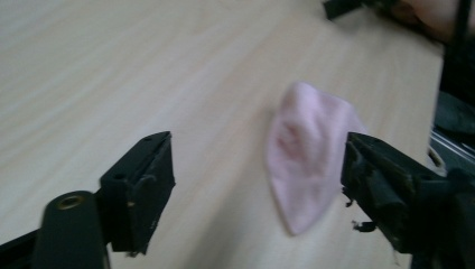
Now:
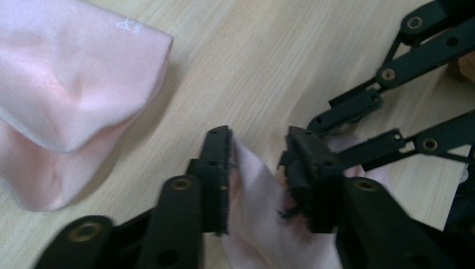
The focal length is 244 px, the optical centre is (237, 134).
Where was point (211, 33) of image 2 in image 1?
[243, 57]
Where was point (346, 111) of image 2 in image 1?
moved
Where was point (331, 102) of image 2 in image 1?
moved
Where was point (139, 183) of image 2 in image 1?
[198, 131]
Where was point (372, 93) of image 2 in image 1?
moved
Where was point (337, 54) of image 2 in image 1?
[324, 74]
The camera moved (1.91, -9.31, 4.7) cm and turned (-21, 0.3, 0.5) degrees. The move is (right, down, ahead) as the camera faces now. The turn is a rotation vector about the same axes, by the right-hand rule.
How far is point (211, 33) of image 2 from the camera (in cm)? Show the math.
Same point in image 1: (243, 57)
Lens distortion: small
Without the rotation = (243, 57) rotated by (21, -0.3, -0.5) degrees = (242, -60)
Shift in y = -60 - 33 = -93 px
Pixels from centre = -60 - 134 = -194 px
Depth = (focal length × move down - pixels from centre × move ahead) / shift = (244 × (-9.31) - (-194) × 4.7) / (-93) = (-2271.64 - (-911.8)) / (-93) = -1359.84 / (-93) = 14.6 cm
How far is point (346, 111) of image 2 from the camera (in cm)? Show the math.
Same point in image 1: it moved, so can't triangulate
Depth ≈ 12.0 cm
